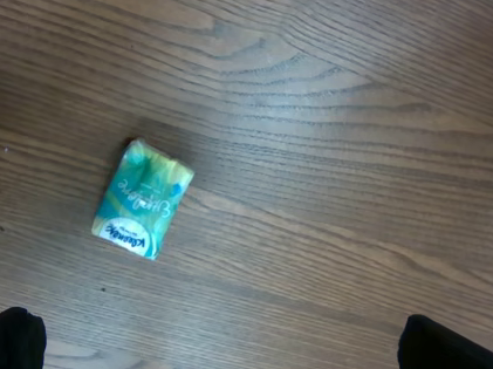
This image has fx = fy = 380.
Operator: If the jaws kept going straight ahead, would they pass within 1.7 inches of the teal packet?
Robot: nope
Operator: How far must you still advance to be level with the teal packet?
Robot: 6.7 inches
